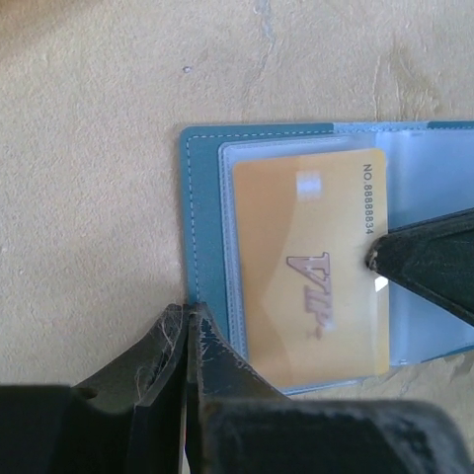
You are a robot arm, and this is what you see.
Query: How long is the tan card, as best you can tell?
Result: 8.6 centimetres.
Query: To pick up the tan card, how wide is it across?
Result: 4.6 centimetres.
